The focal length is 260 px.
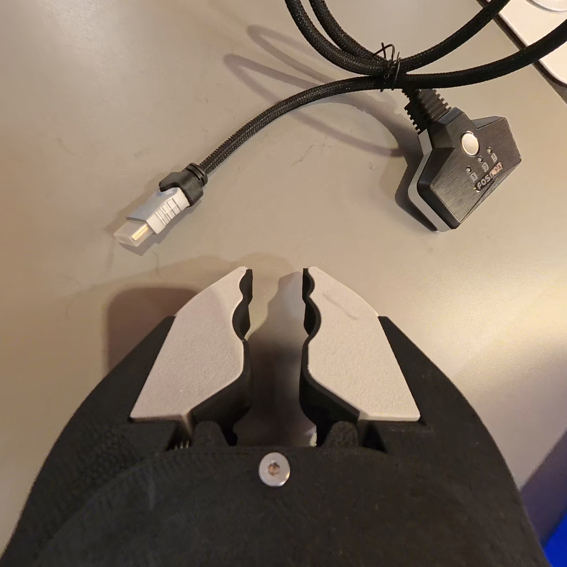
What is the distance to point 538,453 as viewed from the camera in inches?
6.24

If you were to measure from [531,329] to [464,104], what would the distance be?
183 millimetres

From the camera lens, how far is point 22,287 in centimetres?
12.7

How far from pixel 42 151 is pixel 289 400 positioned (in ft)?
0.63

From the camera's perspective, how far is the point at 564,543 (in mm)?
139

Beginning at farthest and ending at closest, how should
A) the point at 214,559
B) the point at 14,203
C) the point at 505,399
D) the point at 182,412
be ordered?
the point at 505,399 > the point at 14,203 > the point at 182,412 > the point at 214,559

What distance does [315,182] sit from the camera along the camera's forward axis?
174 mm

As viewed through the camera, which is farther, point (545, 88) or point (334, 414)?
point (545, 88)

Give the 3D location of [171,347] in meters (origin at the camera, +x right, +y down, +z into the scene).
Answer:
(-0.035, 0.020, 0.081)

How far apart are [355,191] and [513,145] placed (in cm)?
11.9

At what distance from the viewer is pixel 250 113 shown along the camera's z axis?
0.582ft

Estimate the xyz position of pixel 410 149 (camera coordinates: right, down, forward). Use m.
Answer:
(0.093, -0.099, 0.197)

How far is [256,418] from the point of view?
13.3 cm

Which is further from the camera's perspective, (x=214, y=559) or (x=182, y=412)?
(x=182, y=412)

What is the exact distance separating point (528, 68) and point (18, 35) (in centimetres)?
39.6

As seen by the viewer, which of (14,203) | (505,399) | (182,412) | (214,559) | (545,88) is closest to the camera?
(214,559)

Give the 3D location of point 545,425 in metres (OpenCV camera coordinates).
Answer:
(0.162, 0.088, 0.164)

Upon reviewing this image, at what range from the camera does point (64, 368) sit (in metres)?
0.12

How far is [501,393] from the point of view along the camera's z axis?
0.536 feet

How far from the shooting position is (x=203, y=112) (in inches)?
6.70

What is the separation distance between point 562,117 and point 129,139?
35.6cm

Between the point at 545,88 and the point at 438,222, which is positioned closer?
the point at 438,222
